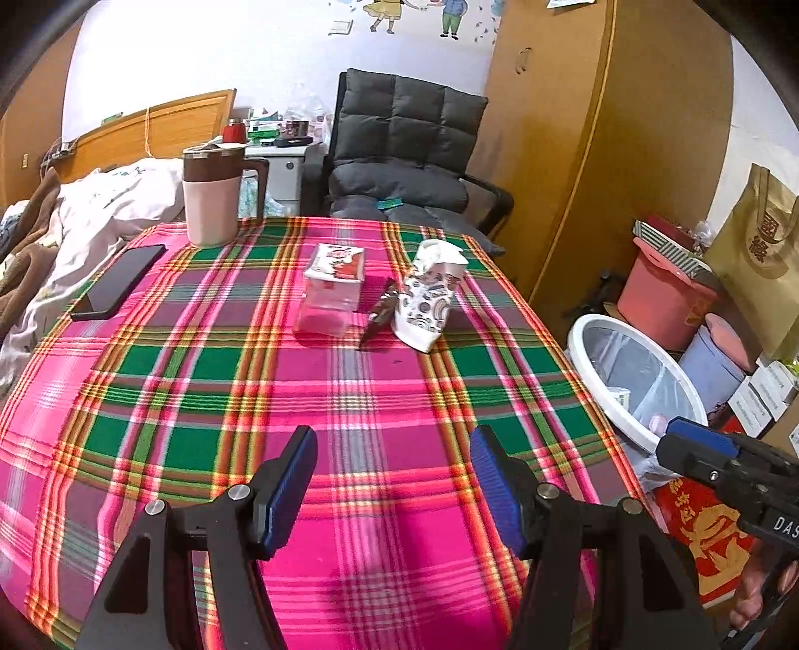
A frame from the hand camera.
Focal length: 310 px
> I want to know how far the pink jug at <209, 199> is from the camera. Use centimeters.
29.4 centimeters
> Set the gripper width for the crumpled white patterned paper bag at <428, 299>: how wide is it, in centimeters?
4.2 centimeters
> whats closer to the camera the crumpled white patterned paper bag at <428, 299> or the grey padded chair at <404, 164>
the crumpled white patterned paper bag
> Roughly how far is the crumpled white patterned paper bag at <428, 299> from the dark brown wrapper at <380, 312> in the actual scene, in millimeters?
42 millimeters
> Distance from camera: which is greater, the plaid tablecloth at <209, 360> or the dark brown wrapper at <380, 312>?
the dark brown wrapper
